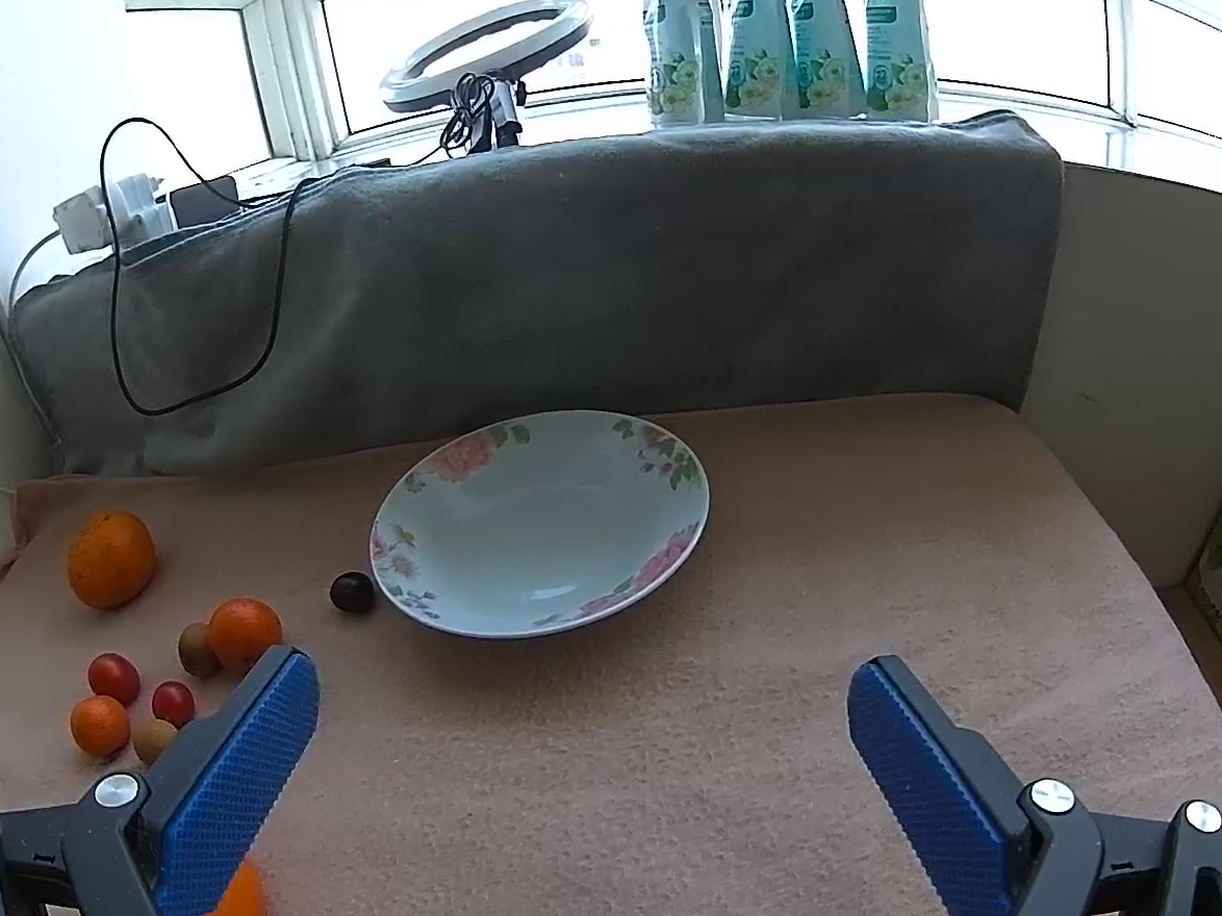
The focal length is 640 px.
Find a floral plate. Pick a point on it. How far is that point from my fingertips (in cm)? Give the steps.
Where the fingertips would meet: pixel (582, 650), depth ≈ 12.9 cm
Floral plate: pixel (542, 524), depth ≈ 35.9 cm
Ahead = object depth - fingertip depth = 35.9 - 12.9 = 23.0 cm
Right of the fingertips ≈ -2.1 cm
Down from the fingertips ≈ -0.8 cm
Straight-line distance = √(ahead² + right² + down²) = √(23.0² + (-2.1)² + (-0.8)²) = 23.1 cm
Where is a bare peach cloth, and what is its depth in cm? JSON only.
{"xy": [601, 894], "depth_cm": 18.9}
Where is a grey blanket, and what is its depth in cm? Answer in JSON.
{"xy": [728, 265], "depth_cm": 35.1}
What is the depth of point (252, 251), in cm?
36.1
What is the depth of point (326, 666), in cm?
30.0
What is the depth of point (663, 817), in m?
0.212
